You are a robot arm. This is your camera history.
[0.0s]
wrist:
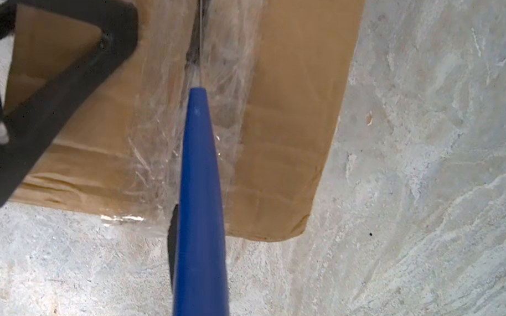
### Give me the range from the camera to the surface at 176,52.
Approx. 14.3 cm.

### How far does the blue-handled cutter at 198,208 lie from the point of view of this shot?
Approx. 9.2 cm.

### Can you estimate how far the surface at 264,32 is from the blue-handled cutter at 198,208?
Approx. 8.7 cm.

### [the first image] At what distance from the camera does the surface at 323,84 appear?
Approx. 16.8 cm.

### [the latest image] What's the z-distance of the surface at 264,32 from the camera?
Approx. 15.5 cm.

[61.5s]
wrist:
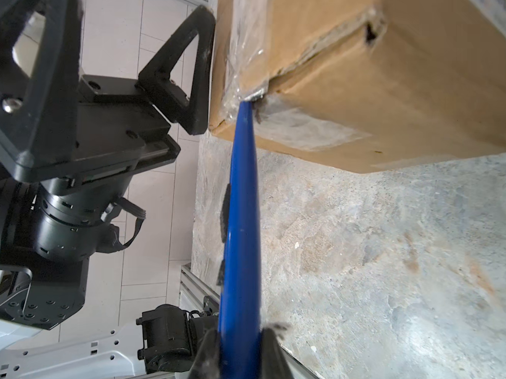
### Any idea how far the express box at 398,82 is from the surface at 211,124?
Approx. 12.1 cm.

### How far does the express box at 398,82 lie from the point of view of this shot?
Approx. 8.4 cm.

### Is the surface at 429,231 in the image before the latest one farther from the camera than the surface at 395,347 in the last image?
Yes.

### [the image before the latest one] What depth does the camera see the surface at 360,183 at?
Approx. 36.8 cm.

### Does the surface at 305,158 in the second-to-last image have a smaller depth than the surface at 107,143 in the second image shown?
No.

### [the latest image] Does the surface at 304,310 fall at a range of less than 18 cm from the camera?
No.

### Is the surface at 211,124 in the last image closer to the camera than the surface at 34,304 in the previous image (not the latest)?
Yes.

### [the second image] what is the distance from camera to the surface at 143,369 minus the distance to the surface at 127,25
Approx. -33.1 cm.

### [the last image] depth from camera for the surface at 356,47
Approx. 7.2 cm.

